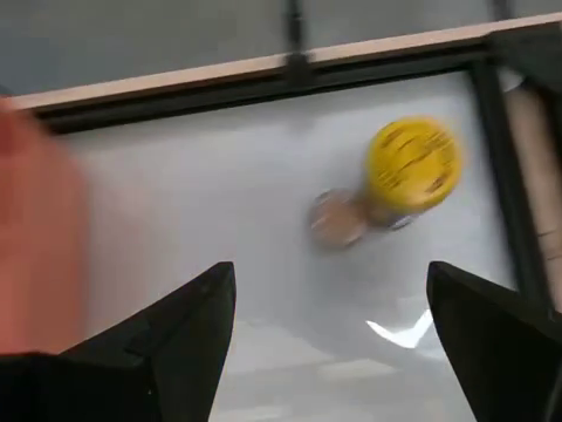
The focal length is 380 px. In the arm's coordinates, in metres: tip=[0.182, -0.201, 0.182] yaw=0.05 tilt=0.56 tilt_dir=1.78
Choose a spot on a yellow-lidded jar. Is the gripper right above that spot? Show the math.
Yellow-lidded jar: pixel (412, 165)
Where the gripper would land: (338, 282)
Offset right in the image ~ 0.039 m
Offset up in the image ~ 0.057 m
Image right, in the arm's axes = (cos(yaw), sin(yaw)) = (cos(0.05), sin(0.05)) = (0.999, 0.050)
Image up, in the arm's axes = (-sin(yaw), cos(yaw)) = (-0.050, 0.999)
Move = offset right * image right + offset up * image up = 0.039 * (0.999, 0.050) + 0.057 * (-0.050, 0.999) = (0.036, 0.059) m
New position = tip + move = (0.182, -0.201) + (0.036, 0.059) = (0.218, -0.142) m
Length of the move = sqrt(0.036**2 + 0.059**2) = 0.069 m
Lined up (within 0.02 m)? 0.069 >= 0.02, so no
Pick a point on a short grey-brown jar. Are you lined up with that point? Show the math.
Short grey-brown jar: pixel (336, 219)
Where the gripper would land: (338, 282)
Offset right in the image ~ -0.001 m
Offset up in the image ~ 0.040 m
Image right, in the arm's axes = (cos(yaw), sin(yaw)) = (cos(0.05), sin(0.05)) = (0.999, 0.050)
Image up, in the arm's axes = (-sin(yaw), cos(yaw)) = (-0.050, 0.999)
Move = offset right * image right + offset up * image up = -0.001 * (0.999, 0.050) + 0.040 * (-0.050, 0.999) = (-0.003, 0.040) m
New position = tip + move = (0.182, -0.201) + (-0.003, 0.040) = (0.179, -0.161) m
Length of the move = sqrt((-0.003)**2 + 0.040**2) = 0.040 m
Lined up (within 0.02 m)? 0.040 >= 0.02, so no
